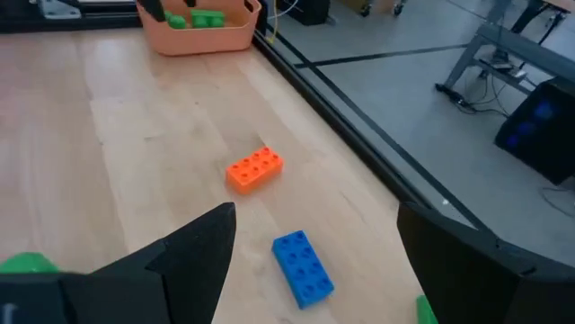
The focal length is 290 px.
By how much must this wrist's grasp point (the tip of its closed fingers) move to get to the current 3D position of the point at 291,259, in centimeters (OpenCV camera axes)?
(-0.8, 6.9, 15.3)

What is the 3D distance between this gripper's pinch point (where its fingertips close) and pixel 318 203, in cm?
23.1

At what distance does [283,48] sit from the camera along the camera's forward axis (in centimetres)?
239.9

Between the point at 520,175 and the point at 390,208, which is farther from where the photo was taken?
the point at 520,175

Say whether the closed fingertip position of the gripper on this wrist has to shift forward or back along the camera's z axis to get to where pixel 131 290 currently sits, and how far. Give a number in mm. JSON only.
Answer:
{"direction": "back", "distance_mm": 61}

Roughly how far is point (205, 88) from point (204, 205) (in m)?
0.216

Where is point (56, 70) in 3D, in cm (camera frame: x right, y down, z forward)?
(-33.6, -13.3, 41.4)

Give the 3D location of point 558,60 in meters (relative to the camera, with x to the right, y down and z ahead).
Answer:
(1.711, -0.650, 1.831)

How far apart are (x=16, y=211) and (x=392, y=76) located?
8.293 feet

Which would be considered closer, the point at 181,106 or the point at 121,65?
the point at 181,106

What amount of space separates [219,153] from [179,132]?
6.3 cm

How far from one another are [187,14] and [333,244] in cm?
50.5

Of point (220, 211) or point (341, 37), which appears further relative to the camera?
point (341, 37)

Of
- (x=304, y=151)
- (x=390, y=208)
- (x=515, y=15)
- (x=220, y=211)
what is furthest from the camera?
(x=515, y=15)

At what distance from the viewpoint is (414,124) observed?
1.987 m

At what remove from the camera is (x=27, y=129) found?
334mm

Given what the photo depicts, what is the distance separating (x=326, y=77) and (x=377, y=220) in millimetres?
1996

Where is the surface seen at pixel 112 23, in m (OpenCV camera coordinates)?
(-0.316, -0.249, 0.515)

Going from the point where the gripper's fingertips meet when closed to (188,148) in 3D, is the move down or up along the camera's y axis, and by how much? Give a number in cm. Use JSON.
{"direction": "up", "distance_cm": 3.7}

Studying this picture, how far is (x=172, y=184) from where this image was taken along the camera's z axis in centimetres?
31.8

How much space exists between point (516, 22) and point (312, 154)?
8.707ft

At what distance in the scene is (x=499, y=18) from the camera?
200.4 centimetres

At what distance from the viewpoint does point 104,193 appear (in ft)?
0.972

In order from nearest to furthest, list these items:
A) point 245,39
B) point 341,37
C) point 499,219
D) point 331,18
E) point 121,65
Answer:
point 121,65, point 245,39, point 499,219, point 341,37, point 331,18

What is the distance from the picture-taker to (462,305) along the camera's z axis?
0.238 feet

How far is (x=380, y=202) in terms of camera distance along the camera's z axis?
1.166 ft

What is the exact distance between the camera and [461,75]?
2.359m
